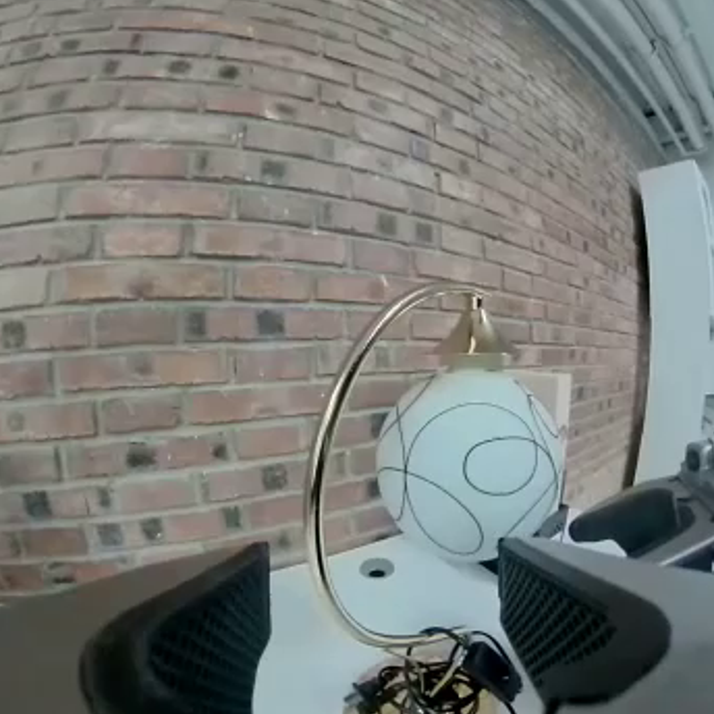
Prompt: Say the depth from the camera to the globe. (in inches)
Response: 6.4

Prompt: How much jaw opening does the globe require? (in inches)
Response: 4.3

